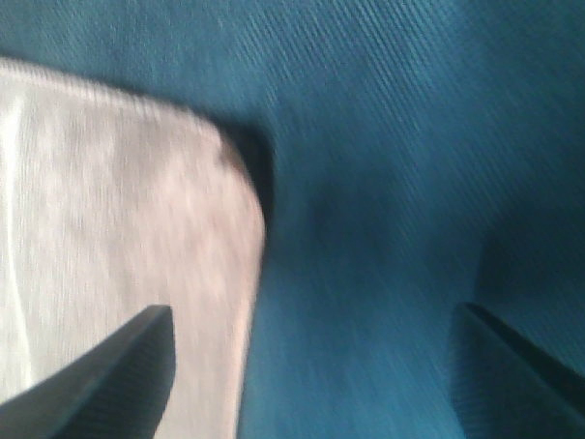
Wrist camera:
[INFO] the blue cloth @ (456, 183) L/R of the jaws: Right
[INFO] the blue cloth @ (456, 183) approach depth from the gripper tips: 27mm
